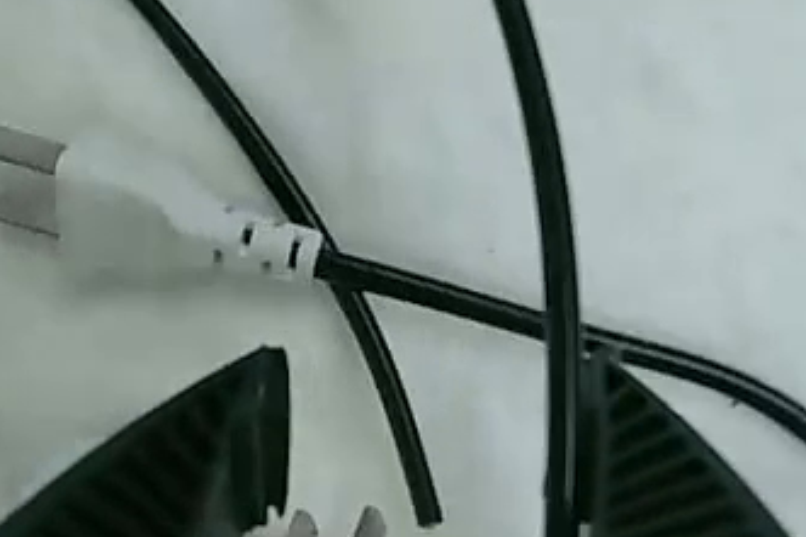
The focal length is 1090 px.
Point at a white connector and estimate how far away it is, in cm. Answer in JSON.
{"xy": [129, 217], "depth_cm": 17.5}
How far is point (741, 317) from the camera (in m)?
0.165
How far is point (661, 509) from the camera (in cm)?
10.4
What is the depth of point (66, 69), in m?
0.171
